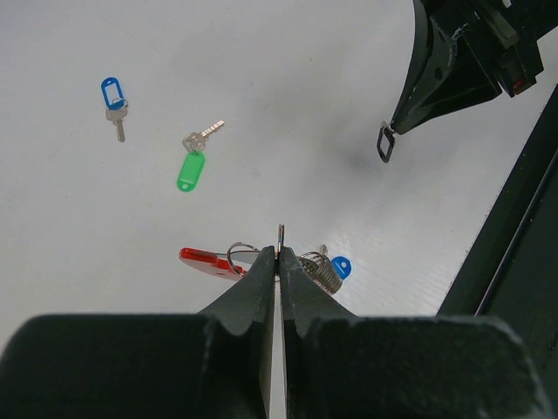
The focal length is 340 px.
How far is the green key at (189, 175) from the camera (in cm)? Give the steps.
Physical size ~ 4.7 cm
Edge pixels: (183, 191), (198, 152)
Size in the image = sqrt((198 - 183)**2 + (191 - 152)**2) = 42 px
Distance = focal length * physical size / size in the image = 340 * 4.7 / 42 = 38.0 cm
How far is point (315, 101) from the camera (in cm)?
39.7
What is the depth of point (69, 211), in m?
0.37
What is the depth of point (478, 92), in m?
0.26
